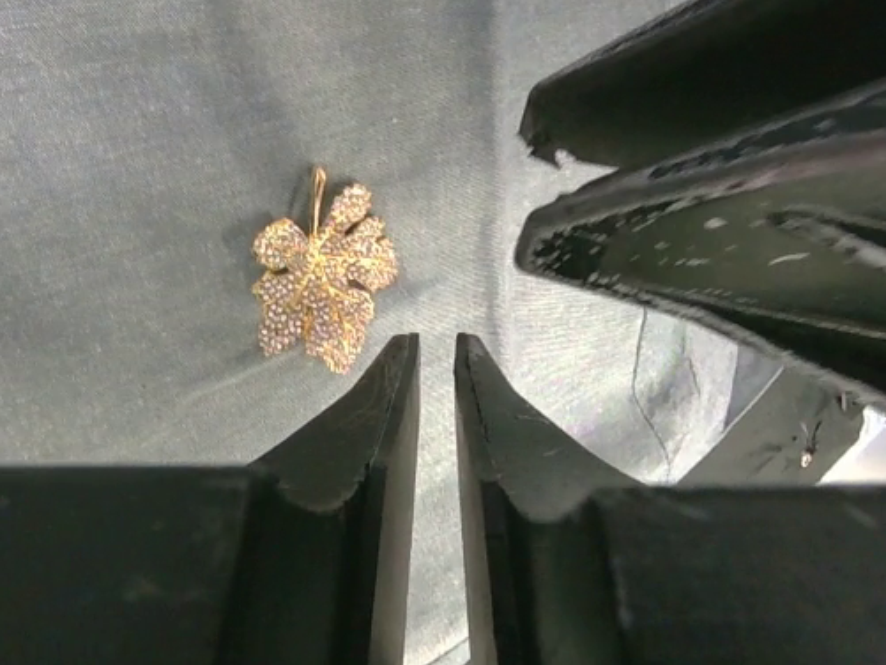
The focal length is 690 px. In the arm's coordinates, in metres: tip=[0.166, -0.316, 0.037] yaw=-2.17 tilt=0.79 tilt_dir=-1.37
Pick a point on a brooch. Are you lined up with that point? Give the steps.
Brooch: pixel (324, 276)
Spot straight below the gripper: (382, 318)
Error right in the image: about -0.016 m
Error up in the image: about 0.015 m
Image right, in the arm's axes = (cos(yaw), sin(yaw)) = (cos(-2.17), sin(-2.17)) = (-0.564, -0.826)
Image up, in the arm's axes = (-sin(yaw), cos(yaw)) = (0.826, -0.564)
Move = error right * image right + error up * image up = -0.016 * (-0.564, -0.826) + 0.015 * (0.826, -0.564) = (0.021, 0.005) m
Goal = tip + move = (0.166, -0.316) + (0.021, 0.005) = (0.187, -0.311) m
Distance to move = sqrt(0.021^2 + 0.005^2) = 0.022 m
Lined up (within 0.02 m)? 0.022 >= 0.02, so no
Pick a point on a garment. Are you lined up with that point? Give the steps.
Garment: pixel (121, 50)
Spot straight below the gripper: (382, 318)
Error right in the image: about -0.051 m
Error up in the image: about 0.064 m
Image right, in the arm's axes = (cos(yaw), sin(yaw)) = (cos(-2.17), sin(-2.17)) = (-0.564, -0.826)
Image up, in the arm's axes = (-sin(yaw), cos(yaw)) = (0.826, -0.564)
Move = error right * image right + error up * image up = -0.051 * (-0.564, -0.826) + 0.064 * (0.826, -0.564) = (0.082, 0.006) m
Goal = tip + move = (0.166, -0.316) + (0.082, 0.006) = (0.248, -0.310) m
Distance to move = sqrt(0.082^2 + 0.006^2) = 0.082 m
Lined up (within 0.02 m)? 0.082 >= 0.02, so no
